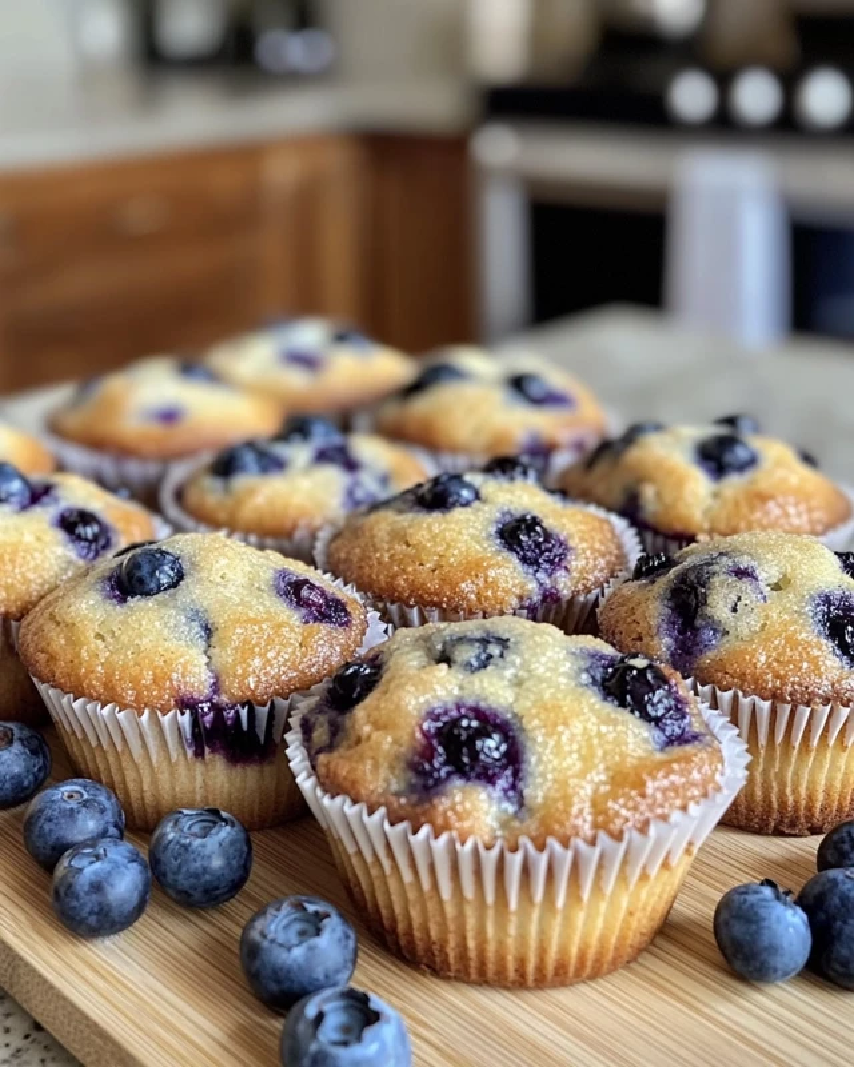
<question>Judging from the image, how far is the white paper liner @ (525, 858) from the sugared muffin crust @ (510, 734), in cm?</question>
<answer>2.1</answer>
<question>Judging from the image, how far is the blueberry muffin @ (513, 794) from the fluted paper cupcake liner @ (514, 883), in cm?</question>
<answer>1.4</answer>
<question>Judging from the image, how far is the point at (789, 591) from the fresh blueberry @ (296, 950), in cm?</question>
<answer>11.5</answer>
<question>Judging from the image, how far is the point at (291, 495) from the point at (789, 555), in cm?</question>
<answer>13.4</answer>
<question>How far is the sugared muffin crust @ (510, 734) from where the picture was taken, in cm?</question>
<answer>33.5</answer>
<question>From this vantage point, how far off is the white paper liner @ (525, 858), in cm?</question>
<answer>32.5</answer>
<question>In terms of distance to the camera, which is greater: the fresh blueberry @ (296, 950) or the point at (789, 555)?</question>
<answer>point at (789, 555)</answer>
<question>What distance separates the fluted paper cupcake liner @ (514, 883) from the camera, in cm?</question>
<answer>32.8</answer>
